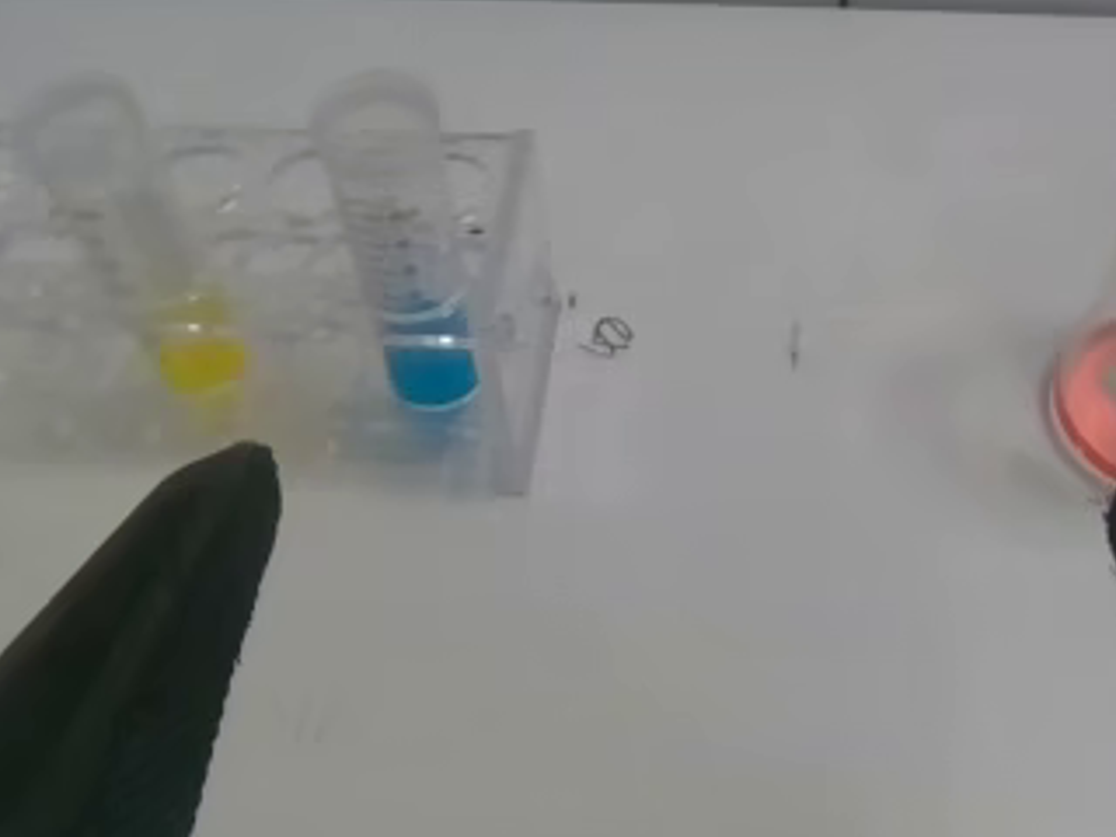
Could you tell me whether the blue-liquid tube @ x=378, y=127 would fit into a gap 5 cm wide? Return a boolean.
True

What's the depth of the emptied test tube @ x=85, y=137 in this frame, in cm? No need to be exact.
~28 cm.

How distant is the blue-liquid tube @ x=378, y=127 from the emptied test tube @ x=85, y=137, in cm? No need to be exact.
~7 cm.

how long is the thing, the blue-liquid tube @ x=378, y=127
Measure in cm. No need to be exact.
~10 cm.

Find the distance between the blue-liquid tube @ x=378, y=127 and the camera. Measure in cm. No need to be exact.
~27 cm.

